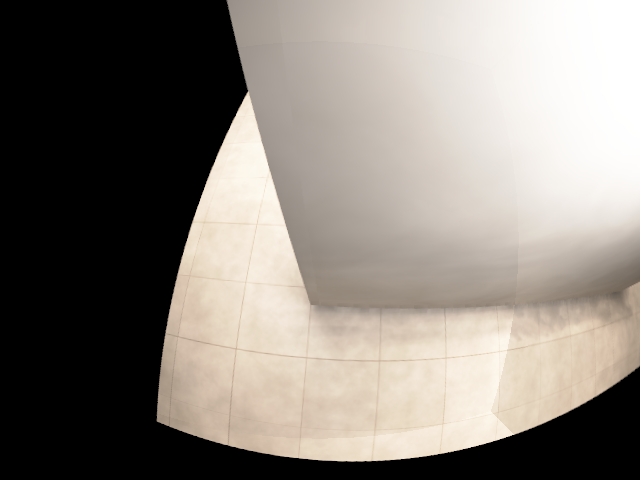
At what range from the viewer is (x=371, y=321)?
1338 millimetres

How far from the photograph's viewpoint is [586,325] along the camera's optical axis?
45.53 inches

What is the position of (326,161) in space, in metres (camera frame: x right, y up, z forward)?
(0.010, 0.120, 0.375)

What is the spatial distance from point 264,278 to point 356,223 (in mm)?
1047

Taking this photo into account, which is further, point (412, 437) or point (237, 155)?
point (237, 155)

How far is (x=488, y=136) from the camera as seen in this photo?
283 mm

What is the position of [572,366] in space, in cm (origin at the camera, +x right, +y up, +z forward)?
(191.3, -95.8, 104.3)

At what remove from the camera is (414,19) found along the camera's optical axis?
16.7 centimetres

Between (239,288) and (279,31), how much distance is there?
1.415 m

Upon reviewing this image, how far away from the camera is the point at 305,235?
609 mm

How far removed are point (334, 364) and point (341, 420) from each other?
324 mm

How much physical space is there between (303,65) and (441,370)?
1.510 metres

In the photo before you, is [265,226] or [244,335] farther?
[265,226]

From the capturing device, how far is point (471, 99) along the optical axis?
0.238 meters

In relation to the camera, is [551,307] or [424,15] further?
[551,307]

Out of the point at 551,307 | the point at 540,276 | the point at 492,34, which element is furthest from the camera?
the point at 551,307

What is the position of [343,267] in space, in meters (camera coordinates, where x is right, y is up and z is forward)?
(0.074, -0.087, 0.793)

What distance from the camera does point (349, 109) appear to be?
0.933ft

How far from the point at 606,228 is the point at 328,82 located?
893mm

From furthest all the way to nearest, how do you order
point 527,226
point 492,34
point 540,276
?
point 540,276
point 527,226
point 492,34

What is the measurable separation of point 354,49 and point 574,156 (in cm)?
40.7

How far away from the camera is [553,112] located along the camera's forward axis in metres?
0.209

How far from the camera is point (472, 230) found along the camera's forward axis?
521 mm
